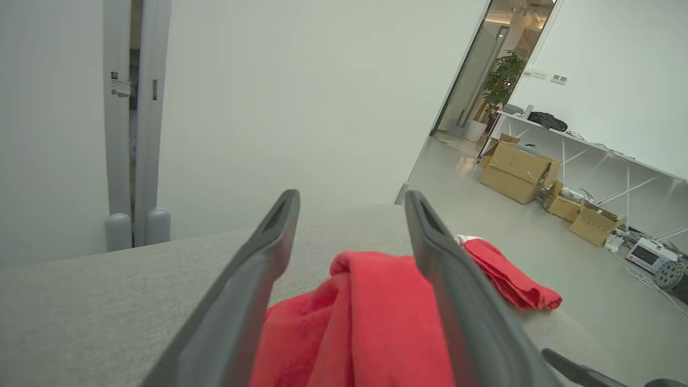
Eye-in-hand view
In the comparison between the surface at [139, 364] and the surface at [197, 222], the closer to the camera is the surface at [139, 364].
By my estimate, the surface at [324, 71] is 0.634 meters from the camera.
In the comparison between the surface at [437, 224] and the surface at [292, 140], the closer to the camera is the surface at [437, 224].
